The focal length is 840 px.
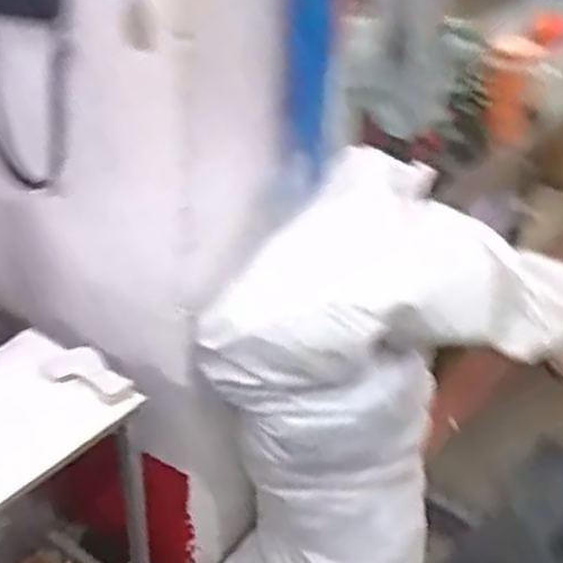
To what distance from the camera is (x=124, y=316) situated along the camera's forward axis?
1605 mm

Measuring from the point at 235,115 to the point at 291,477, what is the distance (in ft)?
2.336

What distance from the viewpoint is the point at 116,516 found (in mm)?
1903

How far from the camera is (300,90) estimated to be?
4.831ft

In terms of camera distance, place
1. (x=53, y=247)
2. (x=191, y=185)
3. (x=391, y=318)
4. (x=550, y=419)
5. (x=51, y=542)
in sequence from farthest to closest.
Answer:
(x=550, y=419), (x=51, y=542), (x=53, y=247), (x=191, y=185), (x=391, y=318)

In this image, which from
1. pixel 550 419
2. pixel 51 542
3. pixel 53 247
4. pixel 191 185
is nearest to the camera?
pixel 191 185

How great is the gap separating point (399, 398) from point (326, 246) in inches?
12.56

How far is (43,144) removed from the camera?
1.447 metres

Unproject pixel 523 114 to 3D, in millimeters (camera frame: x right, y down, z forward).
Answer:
(649, -441, 2365)

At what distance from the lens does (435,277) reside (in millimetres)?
1352

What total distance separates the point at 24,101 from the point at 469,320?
31.69 inches

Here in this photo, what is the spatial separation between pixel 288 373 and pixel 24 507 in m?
0.847

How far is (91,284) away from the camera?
159.2 centimetres

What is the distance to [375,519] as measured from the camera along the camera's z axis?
5.516 ft

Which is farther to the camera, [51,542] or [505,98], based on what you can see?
[505,98]

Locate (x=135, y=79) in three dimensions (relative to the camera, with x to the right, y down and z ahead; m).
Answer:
(-0.222, -0.300, 1.310)

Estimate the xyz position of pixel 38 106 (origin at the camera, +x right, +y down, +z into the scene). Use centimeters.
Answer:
(-39.7, -28.1, 140.4)

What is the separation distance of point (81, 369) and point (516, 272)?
0.731m

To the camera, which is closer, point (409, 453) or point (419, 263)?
point (419, 263)

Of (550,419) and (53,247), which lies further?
(550,419)

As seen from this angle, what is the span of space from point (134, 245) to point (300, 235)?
323mm

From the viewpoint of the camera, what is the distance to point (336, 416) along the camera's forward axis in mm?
1490

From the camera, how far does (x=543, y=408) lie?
7.425ft
